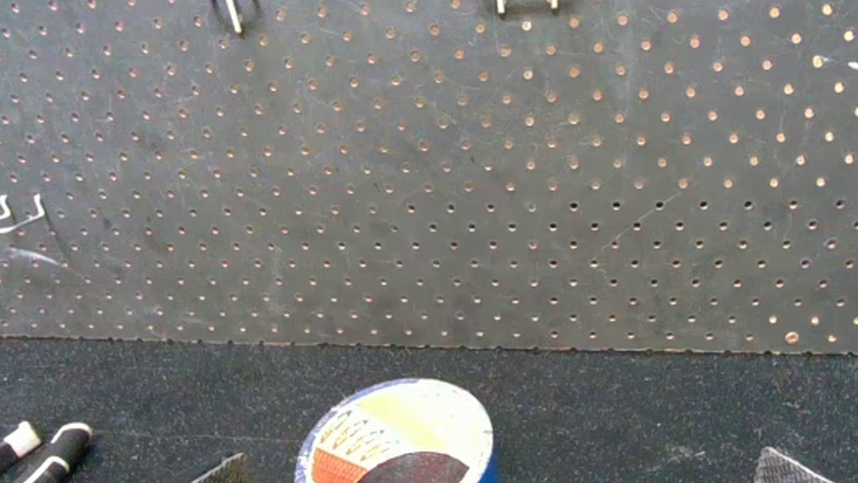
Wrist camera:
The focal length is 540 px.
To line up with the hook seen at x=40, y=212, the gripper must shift left.
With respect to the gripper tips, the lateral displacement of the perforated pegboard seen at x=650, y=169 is 8.2 cm to the right.
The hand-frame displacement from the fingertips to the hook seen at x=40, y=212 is 33.7 cm to the left, 5.8 cm down and 28.6 cm forward.
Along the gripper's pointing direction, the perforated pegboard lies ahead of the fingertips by 24.5 cm.
